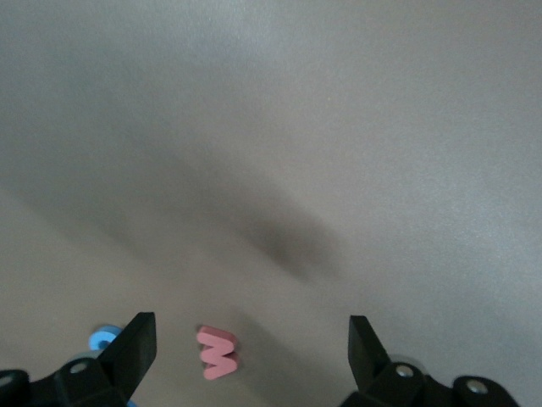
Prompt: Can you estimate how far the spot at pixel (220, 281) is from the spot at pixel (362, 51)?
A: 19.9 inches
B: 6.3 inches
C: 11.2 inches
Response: B

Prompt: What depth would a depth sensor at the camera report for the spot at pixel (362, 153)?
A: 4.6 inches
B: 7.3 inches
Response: B

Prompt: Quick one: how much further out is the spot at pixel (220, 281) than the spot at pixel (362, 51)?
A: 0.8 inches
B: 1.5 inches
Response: B

